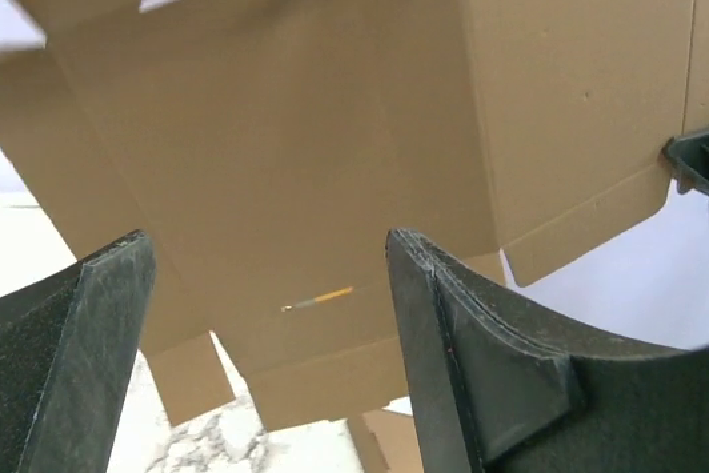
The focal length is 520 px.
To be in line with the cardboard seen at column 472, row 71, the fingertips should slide 112 millimeters to the right.
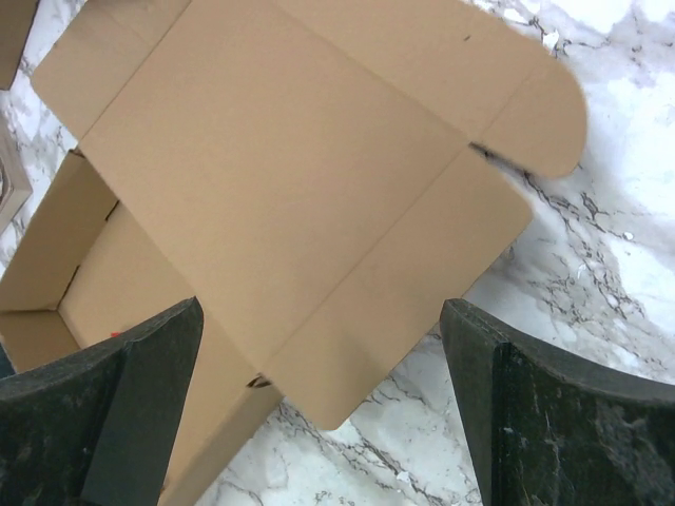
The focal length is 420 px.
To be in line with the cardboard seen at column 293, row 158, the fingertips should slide 17 millimeters to the left.
